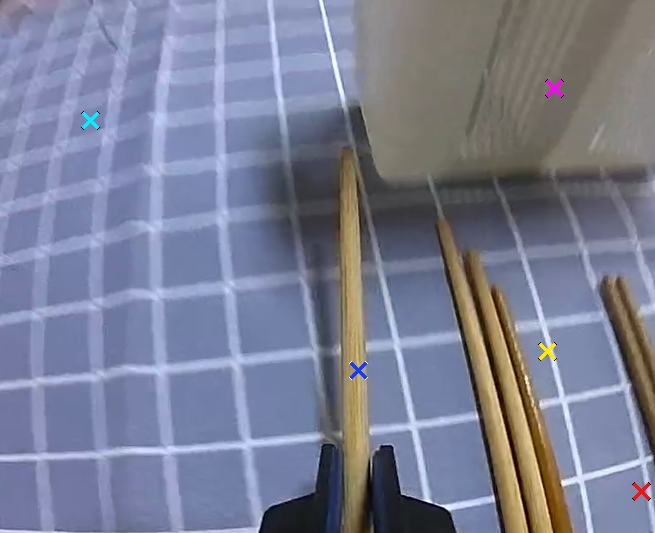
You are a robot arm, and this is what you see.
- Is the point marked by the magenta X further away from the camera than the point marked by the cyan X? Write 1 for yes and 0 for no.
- 0
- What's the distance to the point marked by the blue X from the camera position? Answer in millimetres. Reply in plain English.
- The camera is separated from the point marked by the blue X by 139 millimeters.
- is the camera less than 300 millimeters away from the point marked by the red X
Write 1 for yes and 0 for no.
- 1
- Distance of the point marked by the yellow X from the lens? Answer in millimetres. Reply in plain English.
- From the lens, the point marked by the yellow X is about 164 millimeters away.
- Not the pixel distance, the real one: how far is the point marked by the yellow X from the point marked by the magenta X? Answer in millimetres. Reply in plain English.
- Straight-line distance, the point marked by the yellow X to the point marked by the magenta X: 89 millimeters.
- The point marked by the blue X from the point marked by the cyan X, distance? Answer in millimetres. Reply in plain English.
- The distance from the point marked by the blue X to the point marked by the cyan X is 176 millimeters.
